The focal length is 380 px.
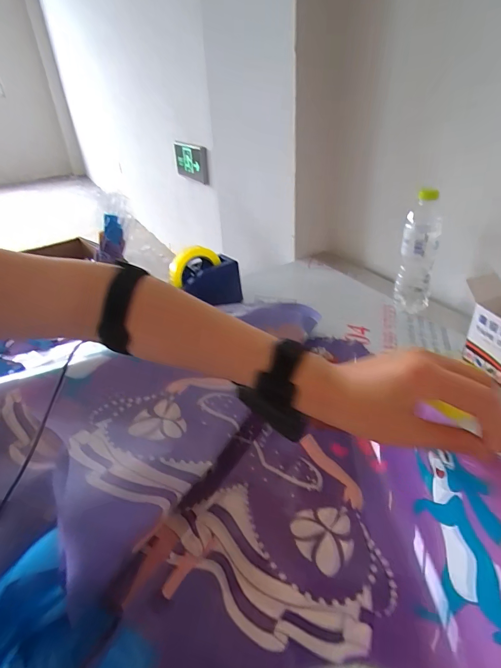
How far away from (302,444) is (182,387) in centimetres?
17.5

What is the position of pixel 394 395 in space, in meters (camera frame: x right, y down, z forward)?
(0.099, 0.042, 0.259)

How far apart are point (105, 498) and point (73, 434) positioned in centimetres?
11.2

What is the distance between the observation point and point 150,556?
1.256 ft

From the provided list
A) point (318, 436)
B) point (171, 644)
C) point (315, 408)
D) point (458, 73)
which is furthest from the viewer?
point (318, 436)

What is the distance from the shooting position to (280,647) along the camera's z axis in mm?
308

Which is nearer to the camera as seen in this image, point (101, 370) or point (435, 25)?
point (435, 25)

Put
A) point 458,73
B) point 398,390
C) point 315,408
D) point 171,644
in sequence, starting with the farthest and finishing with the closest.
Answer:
point 458,73 → point 171,644 → point 315,408 → point 398,390

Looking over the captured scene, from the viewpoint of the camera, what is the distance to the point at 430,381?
0.805ft

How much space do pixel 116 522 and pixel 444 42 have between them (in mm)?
521

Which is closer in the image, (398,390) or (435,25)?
(398,390)

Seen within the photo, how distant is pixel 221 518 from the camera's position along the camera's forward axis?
1.332 ft

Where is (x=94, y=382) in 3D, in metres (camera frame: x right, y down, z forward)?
(-0.207, 0.064, 0.499)

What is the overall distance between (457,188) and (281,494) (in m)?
0.52

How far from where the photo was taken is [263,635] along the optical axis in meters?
0.32

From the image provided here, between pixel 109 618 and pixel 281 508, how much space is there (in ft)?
0.62

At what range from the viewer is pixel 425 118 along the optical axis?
478mm

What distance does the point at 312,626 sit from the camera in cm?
32.2

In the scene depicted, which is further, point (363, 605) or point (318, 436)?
point (318, 436)

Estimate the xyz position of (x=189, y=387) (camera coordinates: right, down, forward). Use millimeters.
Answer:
(-81, 72, 505)

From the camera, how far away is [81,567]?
327 millimetres

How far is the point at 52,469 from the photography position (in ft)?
1.34

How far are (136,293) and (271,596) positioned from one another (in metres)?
0.30
